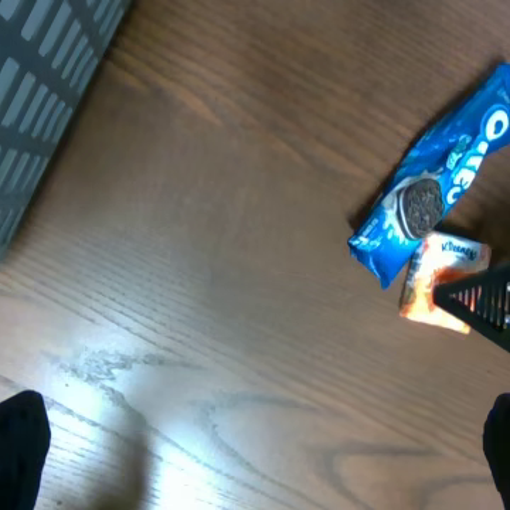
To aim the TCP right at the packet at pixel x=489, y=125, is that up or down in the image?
up
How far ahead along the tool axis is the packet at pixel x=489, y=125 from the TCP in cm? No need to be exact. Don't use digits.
twenty-eight centimetres
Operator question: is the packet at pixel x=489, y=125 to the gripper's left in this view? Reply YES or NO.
NO
